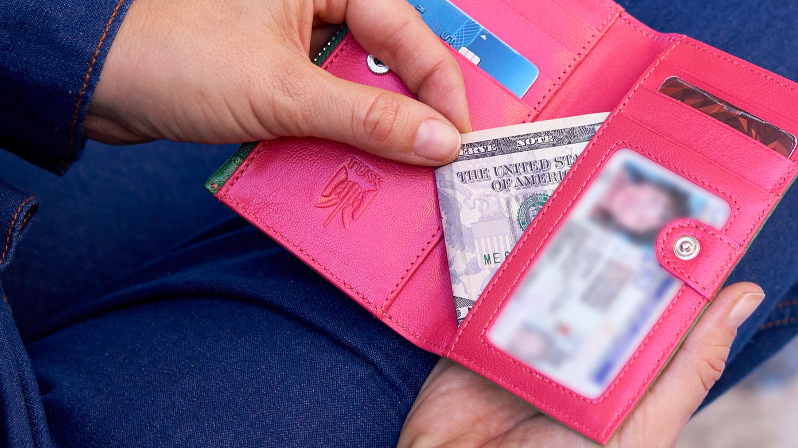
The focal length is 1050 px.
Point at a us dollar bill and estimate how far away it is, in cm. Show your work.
Pixel: (501, 193)
Opposite edges: (450, 278), (556, 118)
Size in pixels = sqrt((556 - 450)**2 + (278 - 118)**2) = 192 px
True size ~ 6.6 cm
Distance = focal length * true size / size in pixels = 1050 * 6.6 / 192 = 36.1 cm
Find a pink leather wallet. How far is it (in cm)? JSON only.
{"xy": [565, 85], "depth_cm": 37.5}
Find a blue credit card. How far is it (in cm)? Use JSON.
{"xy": [472, 39], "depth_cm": 37.4}
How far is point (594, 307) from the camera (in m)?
0.335
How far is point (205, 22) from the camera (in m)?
0.359
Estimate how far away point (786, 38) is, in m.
0.383
